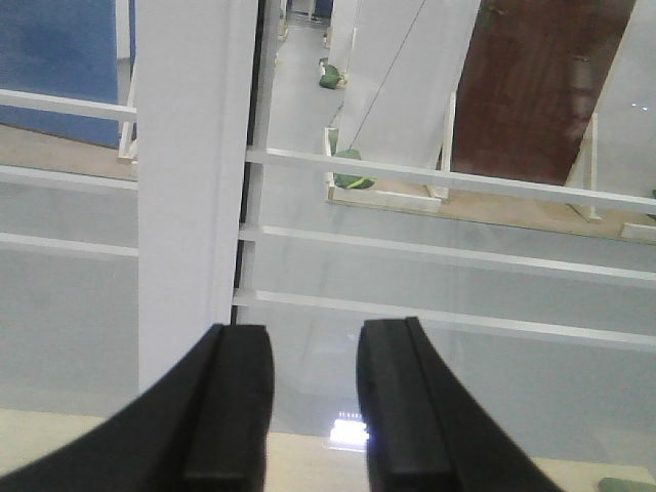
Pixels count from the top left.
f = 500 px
how far past pixel (x=239, y=332) is pixel (x=248, y=72), depth-wise
In millimetres, please. No need to be exact. Say it as you would aloud. Answer: Two hundred forty-one millimetres.
Depth reading at pixel (x=416, y=347), in millimetres? No need to be exact. Say it as you would aloud. Answer: Ninety-nine millimetres.
I want the one farther from the camera, pixel (x=501, y=282) or pixel (x=418, y=393). Answer: Pixel (x=501, y=282).
Pixel (x=608, y=341) is how far from the camera, in millimetres? No need to be exact. Say it as you would aloud. Answer: Four hundred sixty millimetres.
How far from the camera would you say pixel (x=412, y=262) is, in millimetres? No need to be exact. Say it as you would aloud. Answer: Four hundred twenty-one millimetres.
